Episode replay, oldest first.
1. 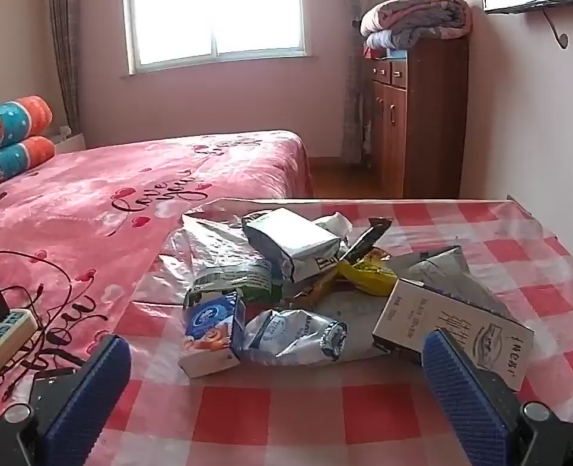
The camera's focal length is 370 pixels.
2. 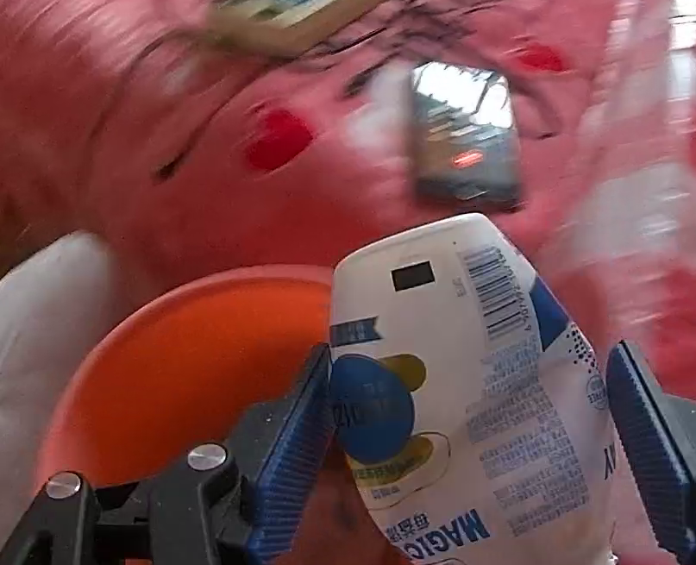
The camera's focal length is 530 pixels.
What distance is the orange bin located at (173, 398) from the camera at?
10.2 in

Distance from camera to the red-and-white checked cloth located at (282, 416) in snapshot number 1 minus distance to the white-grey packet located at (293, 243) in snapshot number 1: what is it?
-3.9 in

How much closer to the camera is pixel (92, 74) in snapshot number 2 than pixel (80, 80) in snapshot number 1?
84.8 in

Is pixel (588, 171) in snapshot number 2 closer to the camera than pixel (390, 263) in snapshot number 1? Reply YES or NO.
YES

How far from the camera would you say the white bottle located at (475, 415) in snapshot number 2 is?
3.9 in

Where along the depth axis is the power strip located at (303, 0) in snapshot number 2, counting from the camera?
14.8 in

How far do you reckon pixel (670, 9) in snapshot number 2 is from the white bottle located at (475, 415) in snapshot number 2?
13.8 in

